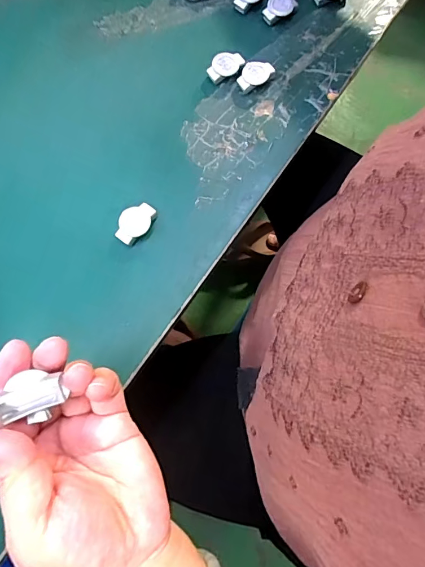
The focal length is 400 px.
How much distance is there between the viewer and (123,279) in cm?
33.7

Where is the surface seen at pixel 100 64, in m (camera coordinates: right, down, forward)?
(-0.110, -0.219, 0.375)

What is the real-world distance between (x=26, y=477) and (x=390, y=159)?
238 millimetres

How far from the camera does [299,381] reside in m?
0.20

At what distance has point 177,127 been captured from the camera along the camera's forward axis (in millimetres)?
357

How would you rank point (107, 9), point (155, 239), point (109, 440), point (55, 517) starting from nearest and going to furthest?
point (55, 517), point (109, 440), point (155, 239), point (107, 9)

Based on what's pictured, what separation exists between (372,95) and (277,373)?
118.9 cm

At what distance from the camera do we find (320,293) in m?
0.21

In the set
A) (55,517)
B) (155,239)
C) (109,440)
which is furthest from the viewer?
(155,239)

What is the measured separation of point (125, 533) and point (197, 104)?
32.8 centimetres

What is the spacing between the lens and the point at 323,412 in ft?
0.59

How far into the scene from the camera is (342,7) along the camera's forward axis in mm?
372

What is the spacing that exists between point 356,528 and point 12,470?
0.15 meters

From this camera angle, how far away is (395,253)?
18.1 cm

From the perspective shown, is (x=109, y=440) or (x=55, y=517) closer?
(x=55, y=517)

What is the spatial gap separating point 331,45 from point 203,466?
1.556ft

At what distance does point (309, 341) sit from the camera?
7.92 inches

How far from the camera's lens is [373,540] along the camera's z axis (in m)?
0.15

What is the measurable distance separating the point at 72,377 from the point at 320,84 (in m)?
0.33

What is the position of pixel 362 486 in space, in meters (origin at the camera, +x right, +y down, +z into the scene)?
(0.059, 0.077, 0.160)

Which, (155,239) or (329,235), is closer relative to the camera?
(329,235)

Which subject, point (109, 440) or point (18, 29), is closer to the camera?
point (109, 440)

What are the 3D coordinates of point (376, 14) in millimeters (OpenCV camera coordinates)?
(173, -283, 372)
